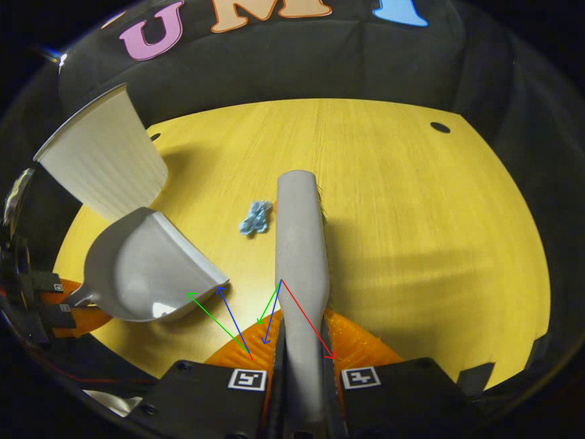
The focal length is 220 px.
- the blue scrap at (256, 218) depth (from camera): 0.25 m
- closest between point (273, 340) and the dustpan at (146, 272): Point (273, 340)
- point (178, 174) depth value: 0.34 m
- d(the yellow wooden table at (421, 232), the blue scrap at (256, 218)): 0.19 m
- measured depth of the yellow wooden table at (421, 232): 0.22 m
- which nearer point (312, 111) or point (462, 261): Point (462, 261)
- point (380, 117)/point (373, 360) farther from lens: Point (380, 117)
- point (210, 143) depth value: 0.39 m
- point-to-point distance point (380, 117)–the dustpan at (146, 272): 0.51 m
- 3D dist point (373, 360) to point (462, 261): 0.19 m
